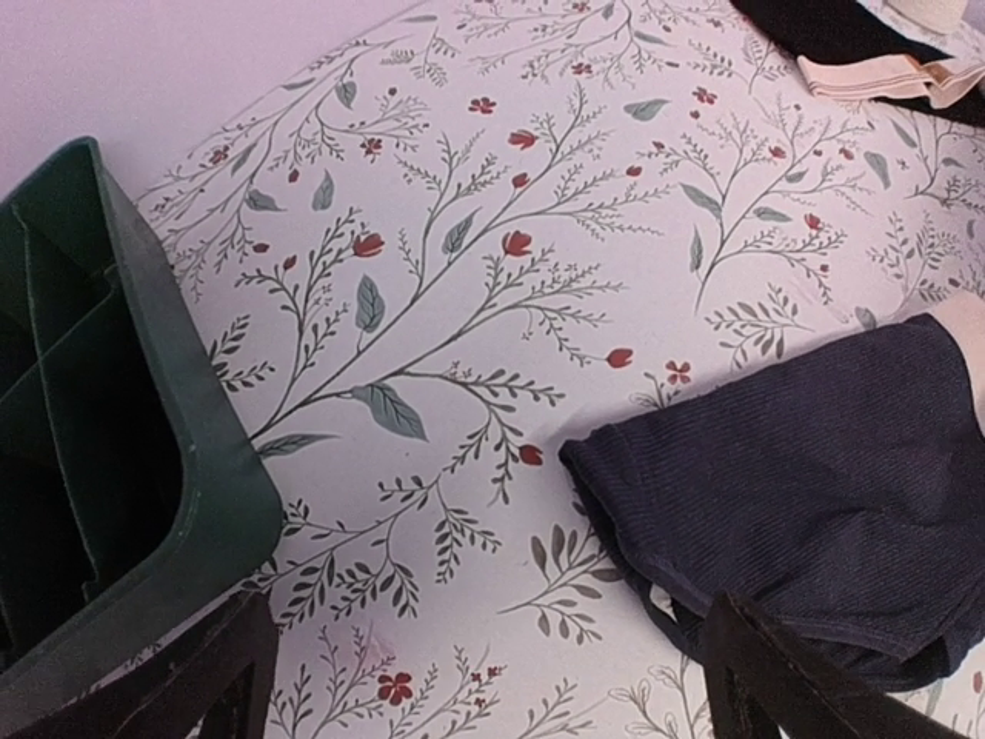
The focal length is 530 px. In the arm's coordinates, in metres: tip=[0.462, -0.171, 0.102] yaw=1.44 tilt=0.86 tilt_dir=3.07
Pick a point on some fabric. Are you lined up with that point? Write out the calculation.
Fabric: pixel (811, 488)
Where the gripper would land if it went straight down: (510, 605)
Gap right in the picture: about 0.124 m
Gap up in the picture: about 0.037 m
Picture right, in the arm's axes = (cos(yaw), sin(yaw)) = (cos(1.44), sin(1.44)) = (0.130, 0.991)
Picture up, in the arm's axes = (-sin(yaw), cos(yaw)) = (-0.991, 0.130)
Move = gap right * picture right + gap up * picture up = 0.124 * (0.130, 0.991) + 0.037 * (-0.991, 0.130) = (-0.021, 0.128) m
New position = tip + move = (0.462, -0.171) + (-0.021, 0.128) = (0.441, -0.043) m
Distance to move = sqrt((-0.021)^2 + 0.128^2) = 0.130 m
Lined up (within 0.02 m)? 0.130 >= 0.02, so no
